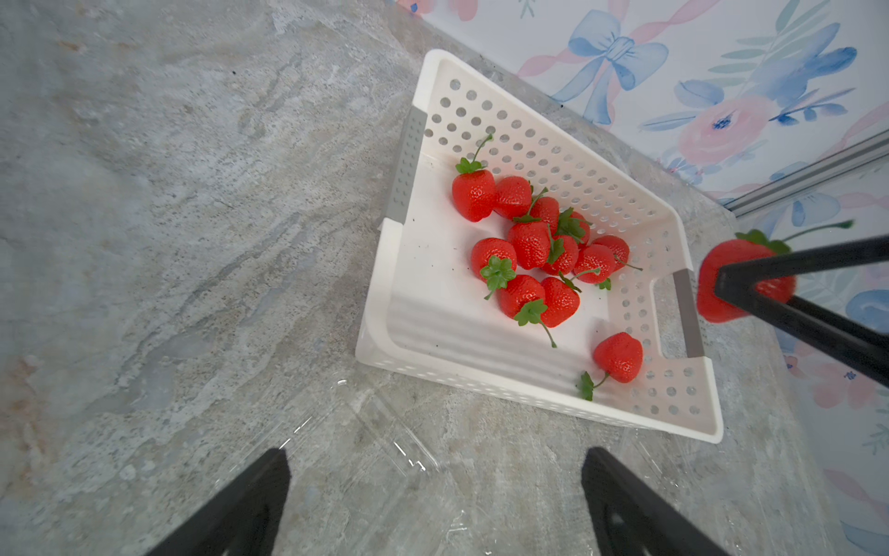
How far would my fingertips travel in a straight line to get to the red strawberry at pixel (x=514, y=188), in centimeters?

24.5

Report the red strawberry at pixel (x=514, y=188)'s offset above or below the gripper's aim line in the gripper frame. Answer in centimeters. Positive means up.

3.2

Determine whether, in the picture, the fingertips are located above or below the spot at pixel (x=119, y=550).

above

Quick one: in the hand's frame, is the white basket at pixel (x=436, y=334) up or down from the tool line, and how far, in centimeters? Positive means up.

-5.6

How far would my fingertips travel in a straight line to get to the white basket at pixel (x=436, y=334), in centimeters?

14.9

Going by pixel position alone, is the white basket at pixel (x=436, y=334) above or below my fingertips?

above

